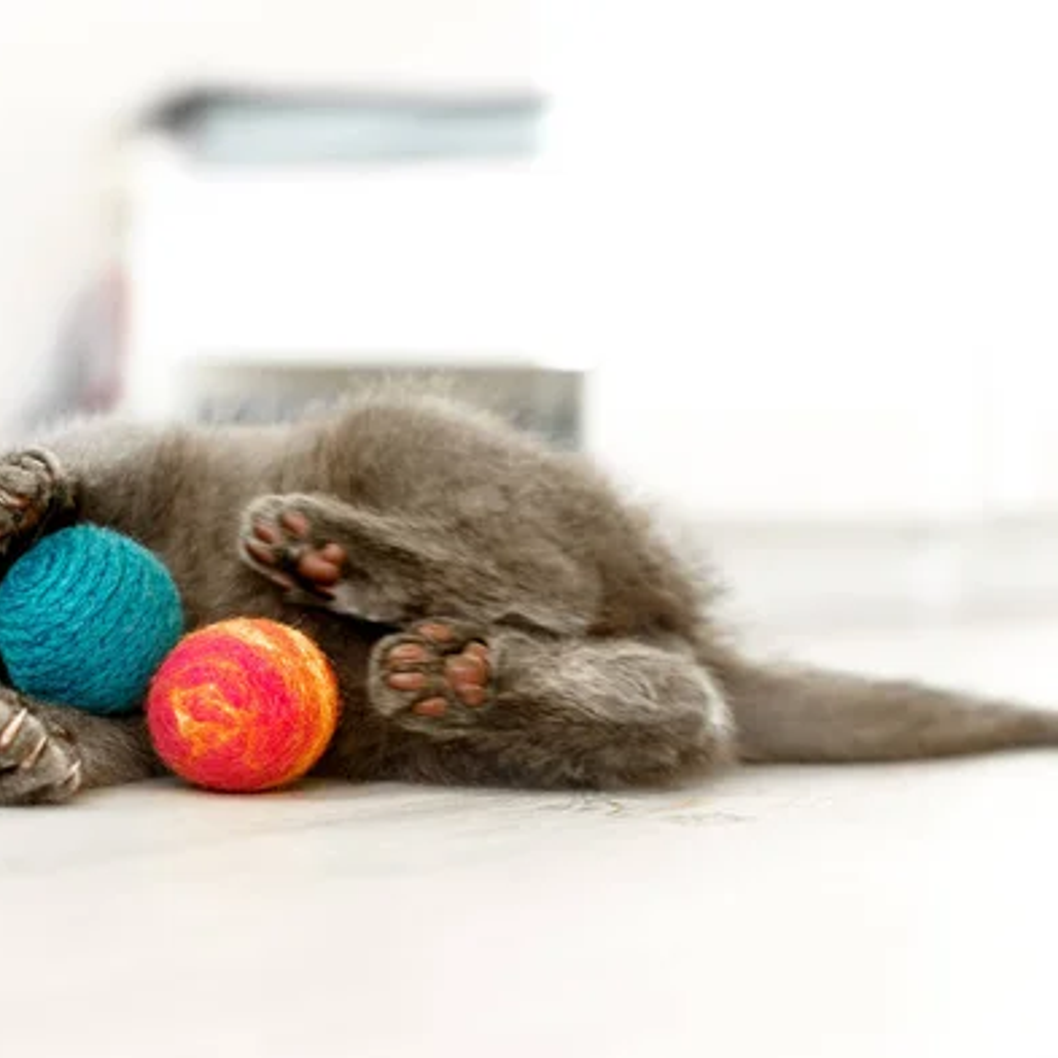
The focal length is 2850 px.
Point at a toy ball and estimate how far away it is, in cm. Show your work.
Position in the image: (243, 706)
Edges: (149, 725), (335, 685)
Span in pixels = √((335 − 149)² + (725 − 685)²) = 190 px
Physical span ≈ 4.4 cm
Depth = focal length × physical span ÷ span in pixels = 2850 × 4.4 ÷ 190 = 66.0 cm
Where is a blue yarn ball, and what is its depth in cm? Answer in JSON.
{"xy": [87, 620], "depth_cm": 66.5}
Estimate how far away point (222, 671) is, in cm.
65.6
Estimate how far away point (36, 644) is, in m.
0.666
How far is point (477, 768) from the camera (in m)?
0.701
